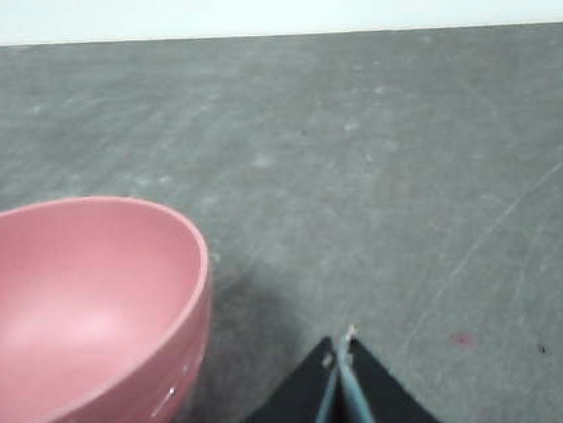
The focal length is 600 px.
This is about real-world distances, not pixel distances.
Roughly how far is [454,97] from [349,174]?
0.540 feet

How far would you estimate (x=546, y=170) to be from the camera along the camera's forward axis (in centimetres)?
41.3

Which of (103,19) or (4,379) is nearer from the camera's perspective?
(4,379)

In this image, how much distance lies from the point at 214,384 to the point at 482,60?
46.8 cm

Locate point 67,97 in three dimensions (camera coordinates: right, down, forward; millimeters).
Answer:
(-225, -121, 673)

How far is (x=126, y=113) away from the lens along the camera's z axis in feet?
2.001

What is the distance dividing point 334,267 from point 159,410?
0.536 ft

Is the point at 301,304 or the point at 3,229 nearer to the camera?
the point at 3,229

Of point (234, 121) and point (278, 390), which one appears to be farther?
point (234, 121)

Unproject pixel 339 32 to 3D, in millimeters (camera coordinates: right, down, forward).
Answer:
(72, -223, 761)

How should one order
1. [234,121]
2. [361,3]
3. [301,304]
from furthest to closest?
[361,3]
[234,121]
[301,304]

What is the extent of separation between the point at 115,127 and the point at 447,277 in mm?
370

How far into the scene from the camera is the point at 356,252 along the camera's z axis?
364 mm

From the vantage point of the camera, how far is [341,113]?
1.798ft

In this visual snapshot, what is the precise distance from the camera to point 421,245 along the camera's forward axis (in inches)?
14.21

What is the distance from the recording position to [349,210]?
406 mm

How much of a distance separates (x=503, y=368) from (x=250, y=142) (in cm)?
31.0

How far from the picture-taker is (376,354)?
0.291 m

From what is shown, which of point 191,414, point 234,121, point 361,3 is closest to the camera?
point 191,414

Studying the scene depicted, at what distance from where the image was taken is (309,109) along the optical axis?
0.564m

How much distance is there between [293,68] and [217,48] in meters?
0.141

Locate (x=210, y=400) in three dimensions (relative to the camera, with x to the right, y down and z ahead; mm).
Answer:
(-33, 89, 284)

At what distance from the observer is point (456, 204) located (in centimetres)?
39.3
